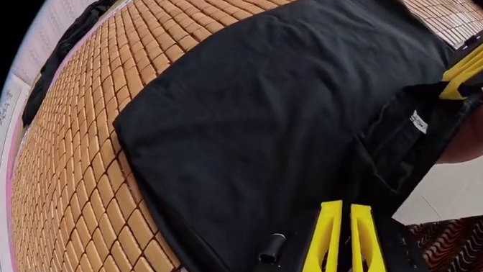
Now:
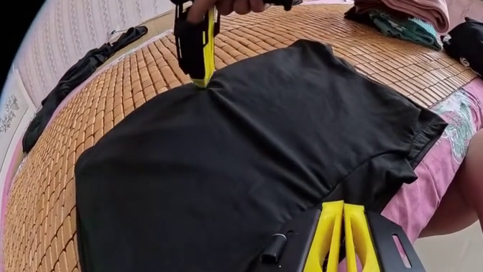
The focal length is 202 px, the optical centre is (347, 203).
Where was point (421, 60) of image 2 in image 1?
[447, 1]
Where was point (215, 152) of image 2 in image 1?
[282, 60]
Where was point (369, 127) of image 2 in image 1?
[406, 52]
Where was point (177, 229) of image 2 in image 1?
[256, 118]
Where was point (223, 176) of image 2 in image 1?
[293, 78]
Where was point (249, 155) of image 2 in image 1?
[312, 63]
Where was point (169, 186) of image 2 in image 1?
[243, 85]
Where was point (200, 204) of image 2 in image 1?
[276, 98]
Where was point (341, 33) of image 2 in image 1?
out of view
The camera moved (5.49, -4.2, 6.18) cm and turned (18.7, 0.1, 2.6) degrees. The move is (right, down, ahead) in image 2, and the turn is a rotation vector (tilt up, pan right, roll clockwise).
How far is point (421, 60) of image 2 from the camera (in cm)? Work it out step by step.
Same point in image 1: (447, 1)
Lens distortion: too large to triangulate
Depth by eye ≈ 47.2 cm
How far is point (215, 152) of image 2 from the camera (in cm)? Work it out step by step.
Same point in image 1: (282, 60)
Lens distortion: too large to triangulate
Depth by eye ≈ 18.7 cm
